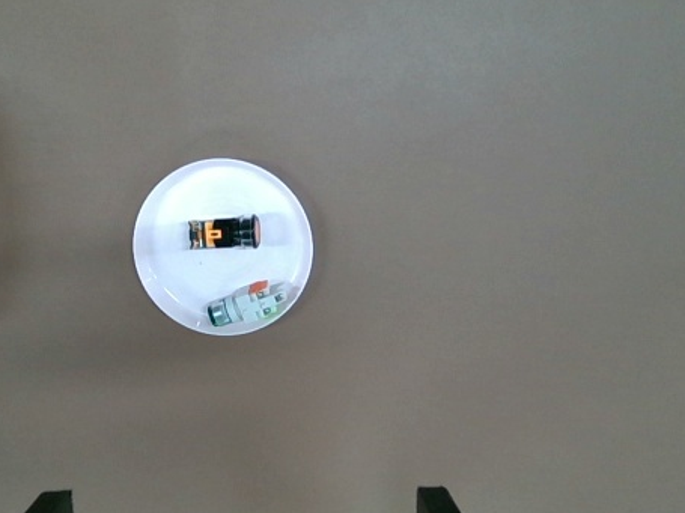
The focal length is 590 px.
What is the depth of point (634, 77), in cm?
56.4
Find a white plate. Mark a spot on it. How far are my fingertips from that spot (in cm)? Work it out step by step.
Where the fingertips would meet: pixel (245, 500), depth: about 16.4 cm
White plate: pixel (184, 279), depth: about 61.9 cm
Ahead = object depth - fingertip depth = 61.9 - 16.4 = 45.5 cm
Right of the fingertips: about -9.4 cm
Down from the fingertips: about -7.0 cm
Distance = sqrt(ahead^2 + right^2 + down^2) = sqrt(45.5^2 + (-9.4)^2 + (-7.0)^2) = 47.0 cm
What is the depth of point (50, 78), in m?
0.576
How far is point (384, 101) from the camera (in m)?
0.575
